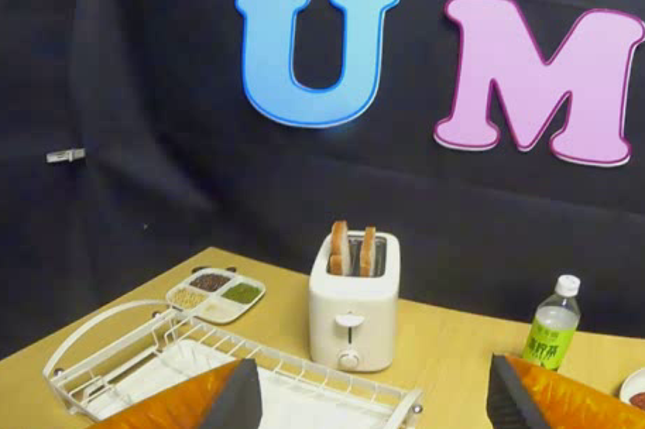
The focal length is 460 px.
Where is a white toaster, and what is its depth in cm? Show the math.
Pixel: (347, 298)
Edges: (309, 300), (397, 300)
Size in pixels = 397 − 309 = 88 px
True size ≈ 11.4 cm
Depth = focal length × true size / size in pixels = 460 × 11.4 / 88 = 59.6 cm
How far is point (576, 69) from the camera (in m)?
0.71
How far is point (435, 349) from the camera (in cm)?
68.1
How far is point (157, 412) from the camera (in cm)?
9.8
